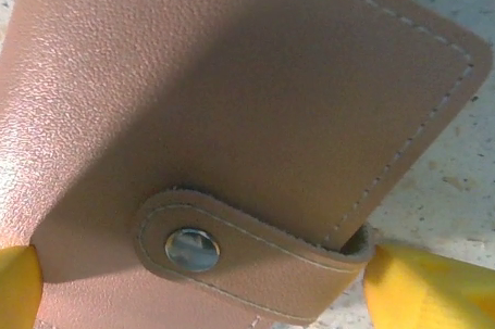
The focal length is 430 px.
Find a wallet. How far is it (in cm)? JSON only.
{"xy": [215, 95], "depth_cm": 6.8}
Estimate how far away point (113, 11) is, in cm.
6.6
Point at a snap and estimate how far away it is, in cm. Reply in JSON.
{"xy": [192, 248], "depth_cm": 7.6}
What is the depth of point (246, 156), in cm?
7.2
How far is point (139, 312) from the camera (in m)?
0.09
